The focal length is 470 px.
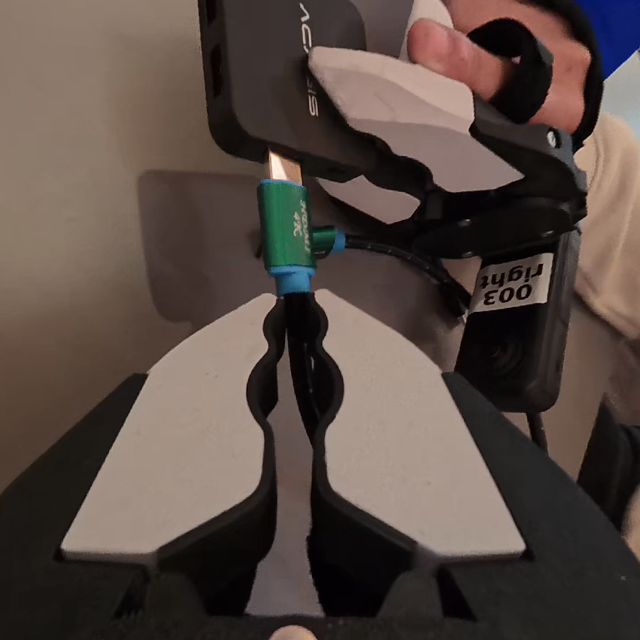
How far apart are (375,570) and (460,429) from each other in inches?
1.10

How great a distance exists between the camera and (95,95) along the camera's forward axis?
18.6 centimetres

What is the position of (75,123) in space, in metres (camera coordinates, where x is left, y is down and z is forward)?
(0.094, -0.075, 0.178)

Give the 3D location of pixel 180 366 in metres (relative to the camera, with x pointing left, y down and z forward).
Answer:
(0.029, 0.010, 0.095)

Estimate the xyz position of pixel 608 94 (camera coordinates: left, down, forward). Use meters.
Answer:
(-0.299, -0.233, 0.507)

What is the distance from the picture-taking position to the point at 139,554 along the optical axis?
6.1 centimetres

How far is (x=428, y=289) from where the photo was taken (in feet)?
0.898

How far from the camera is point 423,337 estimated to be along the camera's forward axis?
263 millimetres

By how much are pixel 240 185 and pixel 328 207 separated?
0.164 ft

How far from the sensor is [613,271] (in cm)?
35.4

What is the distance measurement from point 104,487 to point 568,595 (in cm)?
6.5

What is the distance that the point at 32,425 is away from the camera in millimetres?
147

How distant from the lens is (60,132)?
0.174m

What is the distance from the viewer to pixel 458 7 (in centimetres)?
20.0

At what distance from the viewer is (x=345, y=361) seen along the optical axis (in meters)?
0.098
